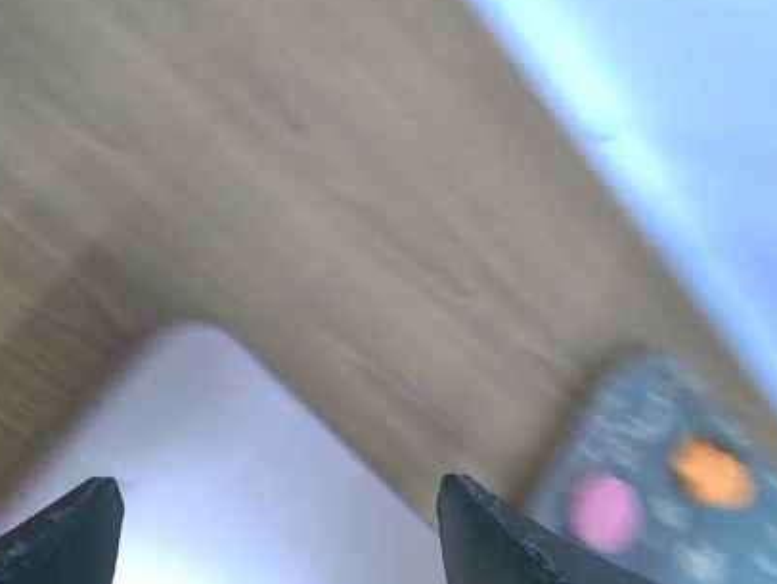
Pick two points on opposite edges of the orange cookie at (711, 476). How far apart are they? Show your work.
Actual size ≈ 3.9 cm
Edges: (698, 502), (725, 449)
Apparent size = √((725 − 698)² + (502 − 449)²) = 59 px
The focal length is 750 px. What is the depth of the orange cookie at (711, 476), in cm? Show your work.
Distance = focal length × actual size / apparent size = 750 × 3.9 / 59 = 49.6 cm
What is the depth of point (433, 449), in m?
0.41
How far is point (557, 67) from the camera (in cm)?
41.8
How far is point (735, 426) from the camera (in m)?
0.51
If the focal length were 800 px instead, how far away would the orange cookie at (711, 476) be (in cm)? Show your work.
Distance = focal length × actual size / apparent size = 800 × 3.9 / 59 = 52.9 cm
